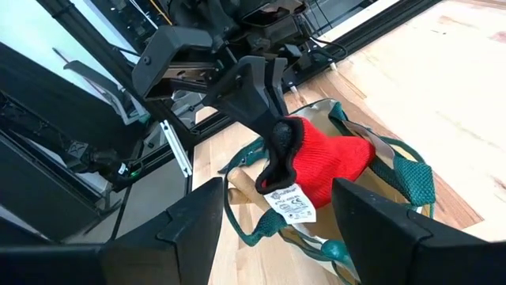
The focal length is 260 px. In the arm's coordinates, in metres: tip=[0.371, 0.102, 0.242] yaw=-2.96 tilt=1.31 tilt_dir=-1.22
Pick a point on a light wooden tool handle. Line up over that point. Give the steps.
Light wooden tool handle: pixel (239, 178)
Spot straight below the gripper: below the image
Gap right in the image ~ -0.074 m
Gap up in the image ~ 0.094 m
Image right, in the arm's axes = (cos(yaw), sin(yaw)) = (cos(-2.96), sin(-2.96)) = (-0.984, -0.181)
Image up, in the arm's axes = (-sin(yaw), cos(yaw)) = (0.181, -0.984)
Move = gap right * image right + gap up * image up = -0.074 * (-0.984, -0.181) + 0.094 * (0.181, -0.984) = (0.090, -0.079) m
New position = tip + move = (0.371, 0.102) + (0.090, -0.079) = (0.461, 0.023) m
Distance to move = sqrt(0.090**2 + (-0.079)**2) = 0.120 m
Lined up before moving (within 0.02 m)? 0.120 >= 0.02, so no
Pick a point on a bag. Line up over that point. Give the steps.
Bag: pixel (396, 176)
Spot straight below the gripper: below the image
Gap right in the image ~ 0.047 m
Gap up in the image ~ 0.055 m
Image right, in the arm's axes = (cos(yaw), sin(yaw)) = (cos(-2.96), sin(-2.96)) = (-0.984, -0.181)
Image up, in the arm's axes = (-sin(yaw), cos(yaw)) = (0.181, -0.984)
Move = gap right * image right + gap up * image up = 0.047 * (-0.984, -0.181) + 0.055 * (0.181, -0.984) = (-0.036, -0.063) m
New position = tip + move = (0.371, 0.102) + (-0.036, -0.063) = (0.335, 0.039) m
Distance to move = sqrt((-0.036)**2 + (-0.063)**2) = 0.073 m
Lined up before moving (within 0.02 m)? 0.073 >= 0.02, so no
